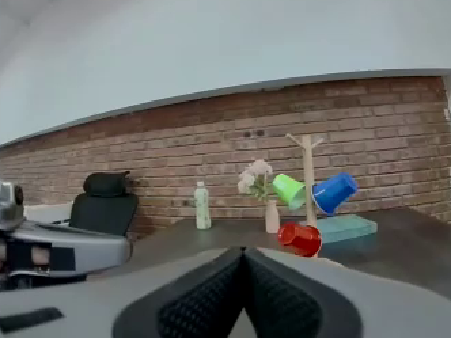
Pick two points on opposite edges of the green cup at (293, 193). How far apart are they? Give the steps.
Actual size ≈ 9.7 cm
Edge pixels: (277, 175), (303, 204)
Apparent size = √((303 - 277)² + (204 - 175)²) = 39 px
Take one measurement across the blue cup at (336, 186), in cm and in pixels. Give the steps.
Actual size ≈ 8.8 cm
Edge pixels: (317, 205), (349, 175)
Apparent size = √((349 - 317)² + (205 - 175)²) = 44 px
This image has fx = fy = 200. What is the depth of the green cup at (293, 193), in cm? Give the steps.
Depth = focal length × actual size / apparent size = 200 × 9.7 / 39 = 49.7 cm
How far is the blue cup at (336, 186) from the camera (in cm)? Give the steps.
Depth = focal length × actual size / apparent size = 200 × 8.8 / 44 = 40.0 cm
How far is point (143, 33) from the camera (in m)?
1.156
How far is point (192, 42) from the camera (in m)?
1.056
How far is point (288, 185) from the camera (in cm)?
48.6
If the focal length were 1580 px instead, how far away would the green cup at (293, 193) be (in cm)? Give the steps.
Depth = focal length × actual size / apparent size = 1580 × 9.7 / 39 = 393.0 cm
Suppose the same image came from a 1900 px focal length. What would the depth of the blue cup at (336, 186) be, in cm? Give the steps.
Depth = focal length × actual size / apparent size = 1900 × 8.8 / 44 = 380.0 cm
